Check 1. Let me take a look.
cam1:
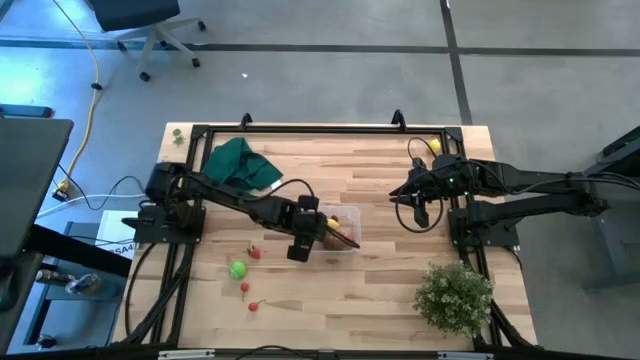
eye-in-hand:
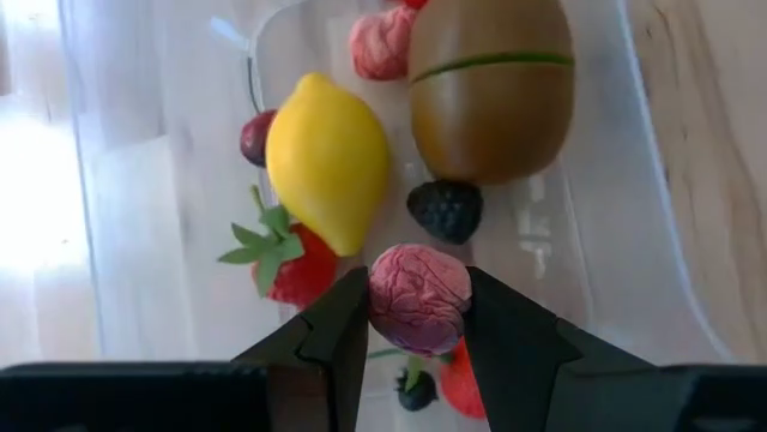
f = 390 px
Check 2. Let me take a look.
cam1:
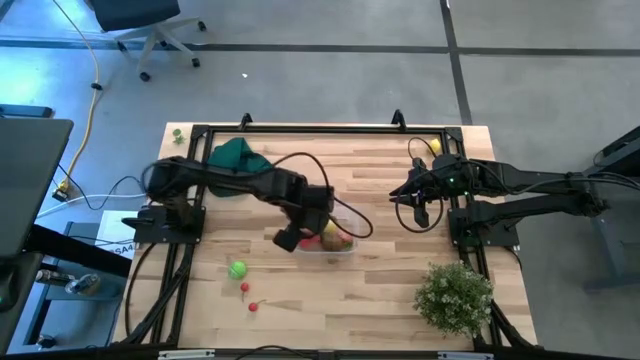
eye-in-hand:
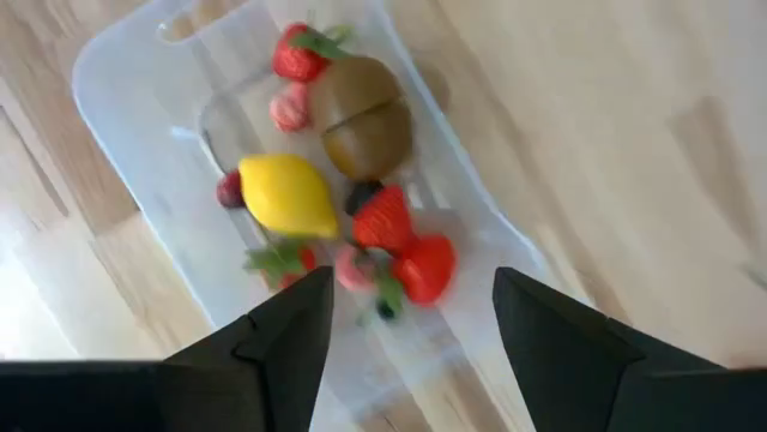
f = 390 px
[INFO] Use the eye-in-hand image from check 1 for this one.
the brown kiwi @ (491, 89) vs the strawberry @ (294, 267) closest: the brown kiwi
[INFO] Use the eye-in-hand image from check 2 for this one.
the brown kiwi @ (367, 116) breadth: 1.8 in
